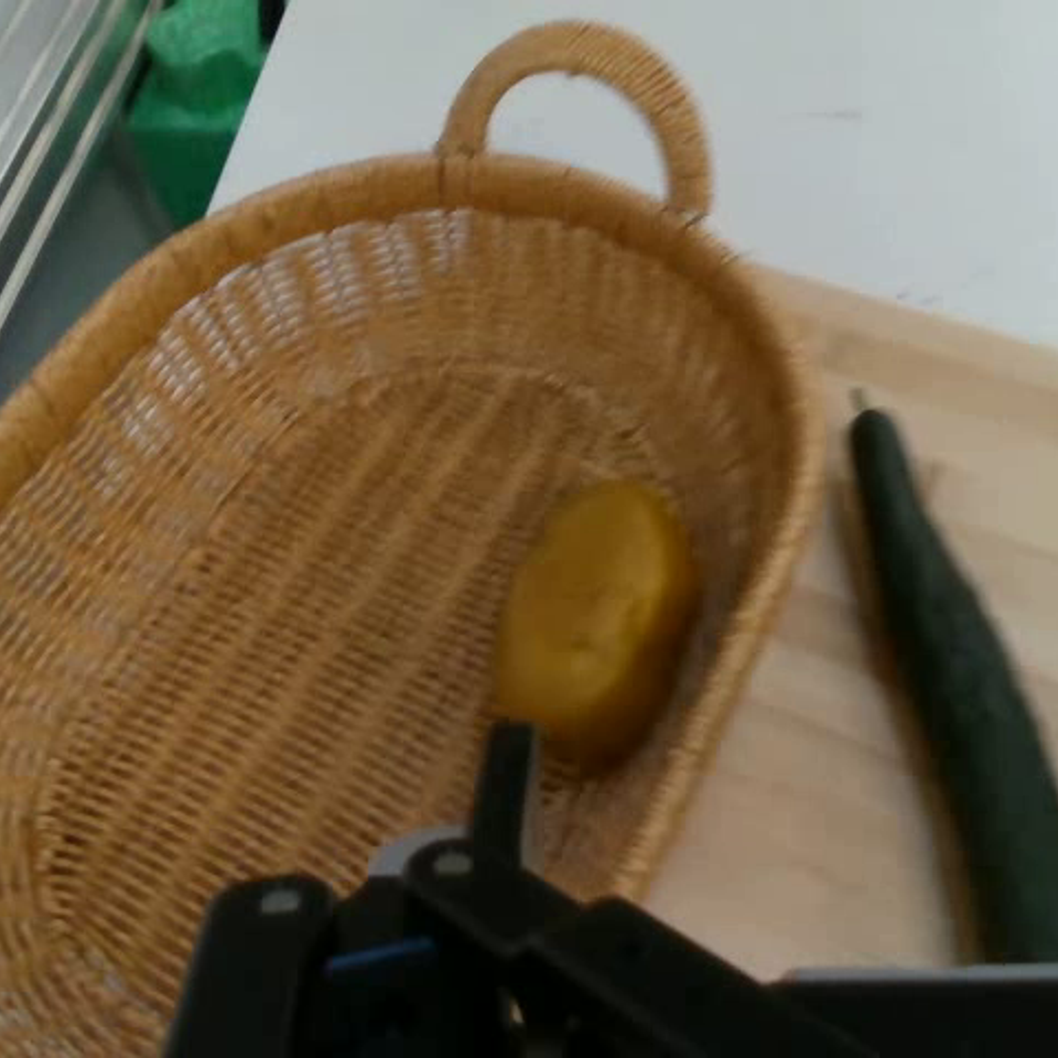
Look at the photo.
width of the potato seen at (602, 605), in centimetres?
5.5

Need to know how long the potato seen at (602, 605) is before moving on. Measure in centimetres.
9.0

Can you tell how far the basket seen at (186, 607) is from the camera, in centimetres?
48.1

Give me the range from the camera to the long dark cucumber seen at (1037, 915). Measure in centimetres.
36.5

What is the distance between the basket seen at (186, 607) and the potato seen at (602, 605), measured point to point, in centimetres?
17.0

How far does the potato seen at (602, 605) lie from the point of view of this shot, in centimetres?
39.7

